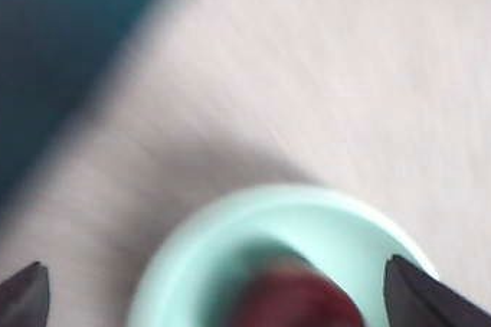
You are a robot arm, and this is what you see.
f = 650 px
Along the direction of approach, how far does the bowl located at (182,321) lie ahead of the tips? around 13.2cm
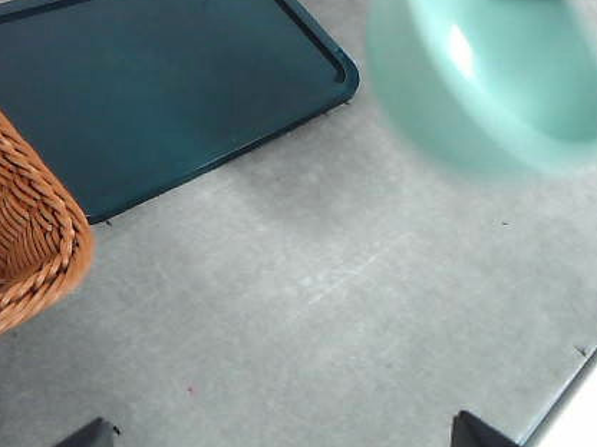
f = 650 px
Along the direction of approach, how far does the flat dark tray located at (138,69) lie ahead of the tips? around 35.3cm
